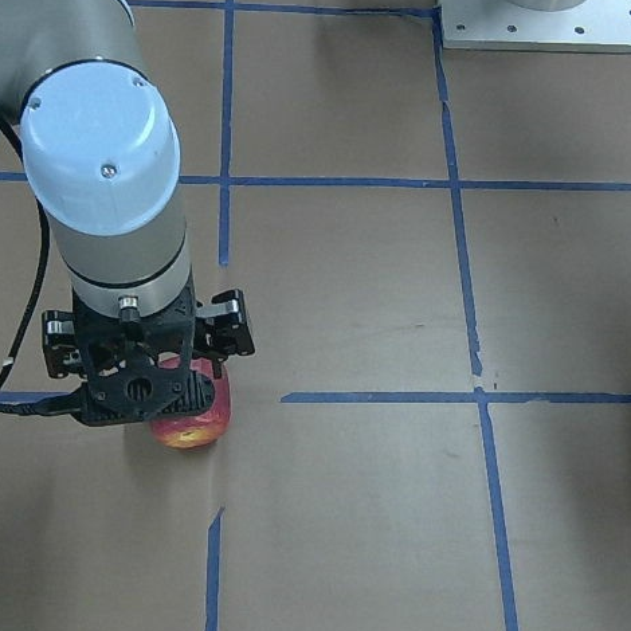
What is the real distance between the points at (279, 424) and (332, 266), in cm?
17.6
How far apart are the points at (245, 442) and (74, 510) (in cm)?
15.6
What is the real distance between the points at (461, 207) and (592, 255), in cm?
14.1
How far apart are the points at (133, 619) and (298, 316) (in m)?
0.307
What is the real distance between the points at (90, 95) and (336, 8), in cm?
68.2
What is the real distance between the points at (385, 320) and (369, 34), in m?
0.370
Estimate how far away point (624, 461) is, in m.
0.840
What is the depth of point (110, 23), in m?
0.531
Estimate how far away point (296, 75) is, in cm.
104.6
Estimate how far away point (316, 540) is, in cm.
79.6
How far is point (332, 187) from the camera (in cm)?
97.8
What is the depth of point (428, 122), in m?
1.025
